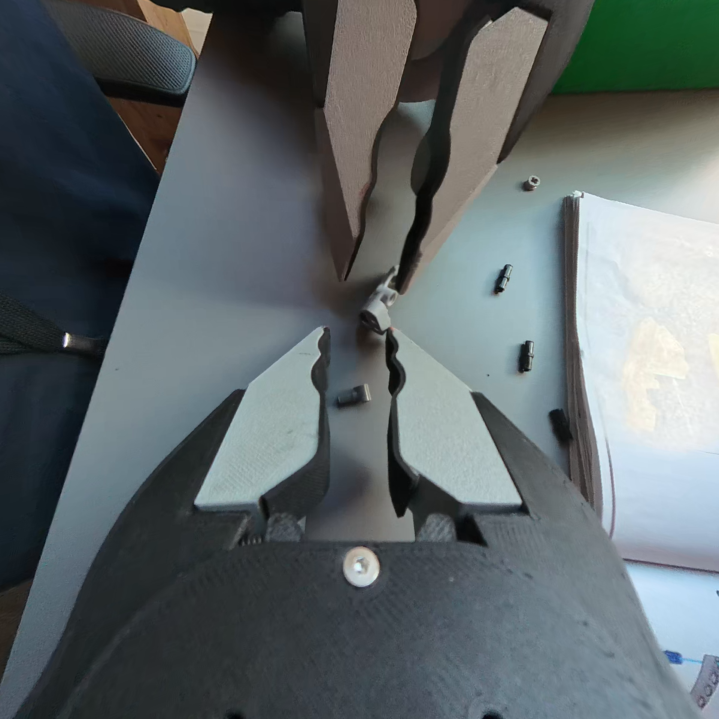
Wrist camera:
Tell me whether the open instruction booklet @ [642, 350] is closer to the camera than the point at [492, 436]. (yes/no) No
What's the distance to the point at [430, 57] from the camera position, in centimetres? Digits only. 13.0
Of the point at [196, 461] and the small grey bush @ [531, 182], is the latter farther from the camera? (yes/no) Yes
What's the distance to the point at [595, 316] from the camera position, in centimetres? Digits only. 16.2
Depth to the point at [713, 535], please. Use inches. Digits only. 5.2
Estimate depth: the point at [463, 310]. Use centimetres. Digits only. 16.6
